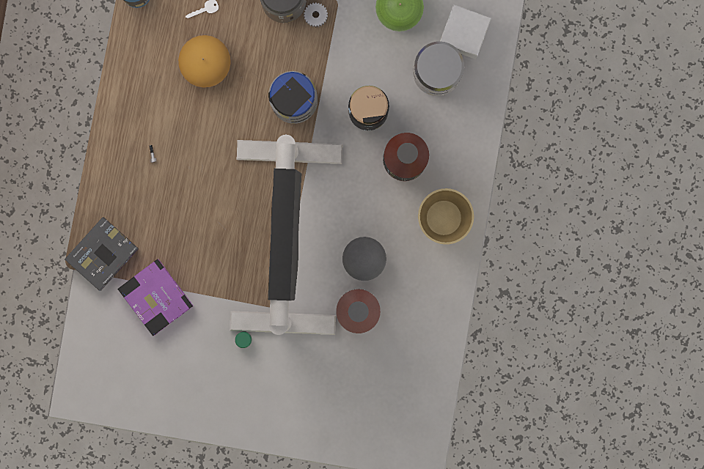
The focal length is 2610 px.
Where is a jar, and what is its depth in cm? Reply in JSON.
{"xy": [368, 108], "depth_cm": 382.8}
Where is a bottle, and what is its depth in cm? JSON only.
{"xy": [405, 157], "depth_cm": 376.4}
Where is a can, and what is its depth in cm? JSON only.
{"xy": [438, 68], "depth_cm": 385.7}
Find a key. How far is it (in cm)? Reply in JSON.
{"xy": [207, 8], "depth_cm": 396.5}
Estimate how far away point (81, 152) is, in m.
4.879
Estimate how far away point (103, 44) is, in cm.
488.2
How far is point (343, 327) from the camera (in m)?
3.839
